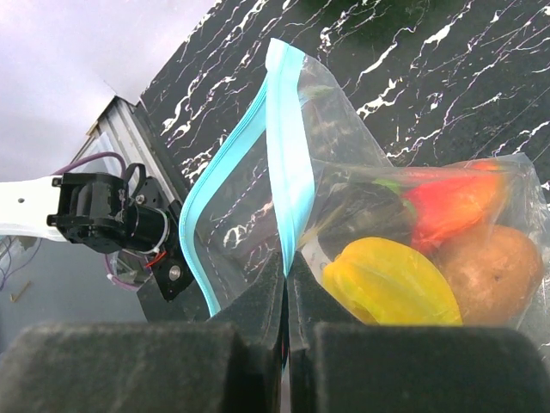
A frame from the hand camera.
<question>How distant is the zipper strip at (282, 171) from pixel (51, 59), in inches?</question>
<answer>They're about 25.8 inches apart.</answer>
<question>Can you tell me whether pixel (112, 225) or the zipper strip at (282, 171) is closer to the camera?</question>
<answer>Going with the zipper strip at (282, 171).</answer>
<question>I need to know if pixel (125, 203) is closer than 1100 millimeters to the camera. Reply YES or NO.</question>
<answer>YES.</answer>
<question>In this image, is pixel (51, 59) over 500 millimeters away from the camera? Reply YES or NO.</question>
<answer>YES.</answer>
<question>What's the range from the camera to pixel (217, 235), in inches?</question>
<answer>I'd say 17.7 inches.</answer>
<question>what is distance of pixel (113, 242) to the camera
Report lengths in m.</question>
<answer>Roughly 0.445 meters.</answer>
